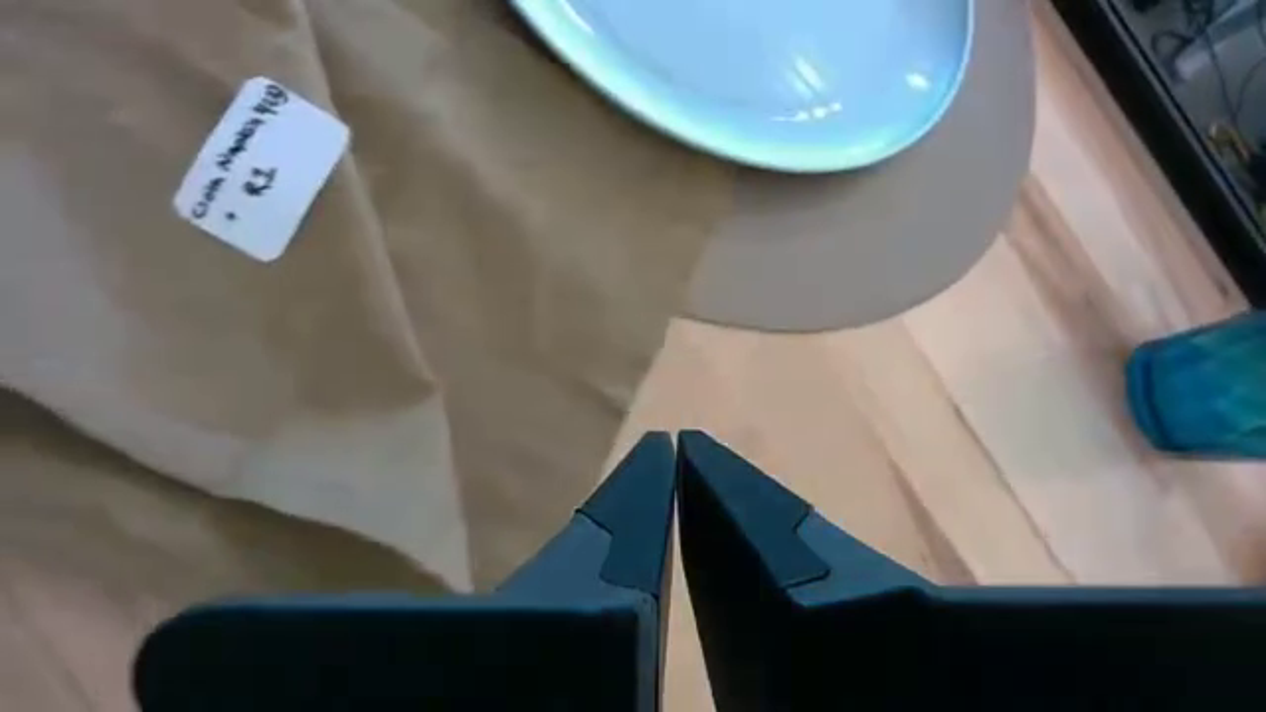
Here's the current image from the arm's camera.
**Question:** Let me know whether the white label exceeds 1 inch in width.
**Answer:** Yes.

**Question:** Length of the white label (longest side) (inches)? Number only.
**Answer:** 2.2

